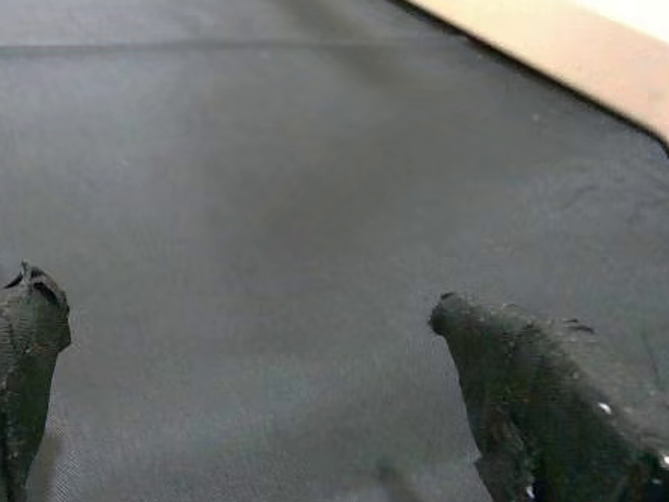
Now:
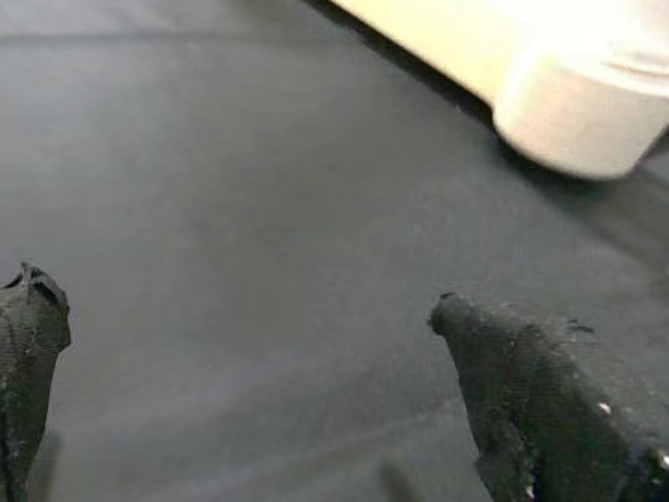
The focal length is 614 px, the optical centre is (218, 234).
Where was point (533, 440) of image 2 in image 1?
on the gripper
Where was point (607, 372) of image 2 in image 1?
on the gripper
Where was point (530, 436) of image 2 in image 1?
on the gripper
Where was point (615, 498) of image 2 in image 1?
on the gripper
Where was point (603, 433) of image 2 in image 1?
on the gripper
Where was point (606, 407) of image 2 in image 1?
on the gripper
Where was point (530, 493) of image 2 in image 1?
on the gripper
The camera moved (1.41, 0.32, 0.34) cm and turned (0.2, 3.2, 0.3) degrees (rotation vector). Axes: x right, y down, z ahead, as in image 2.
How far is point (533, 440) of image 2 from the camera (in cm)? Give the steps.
Match in image 1: it moves with the camera, so can't triangulate
Depth by eye ~ 7.8 cm
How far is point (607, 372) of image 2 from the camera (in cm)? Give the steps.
Match in image 1: it moves with the camera, so can't triangulate
Depth by eye ~ 7.0 cm
